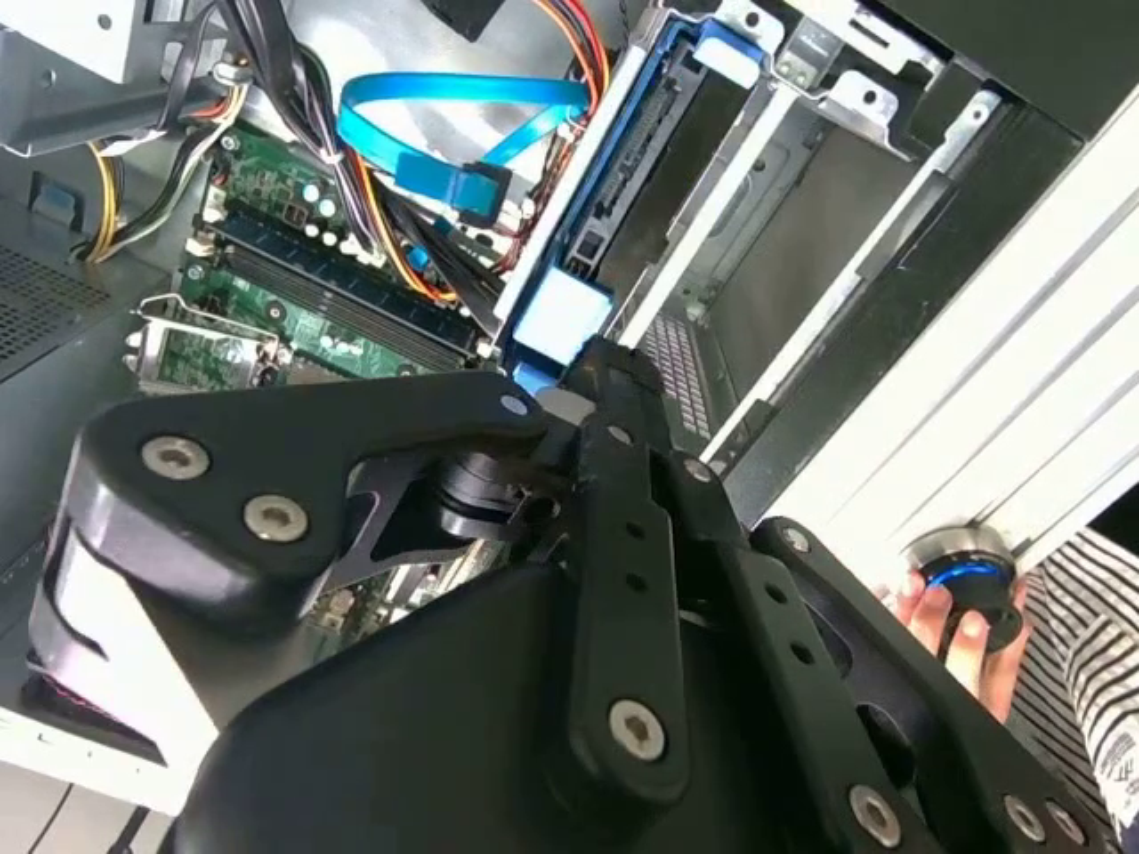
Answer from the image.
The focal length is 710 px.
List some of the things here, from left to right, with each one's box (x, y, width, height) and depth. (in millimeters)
- green motherboard: [158, 265, 267, 125]; 381 mm
- green motherboard: [215, 128, 132, 110]; 334 mm
- blue flat cable: [338, 73, 251, 149]; 155 mm

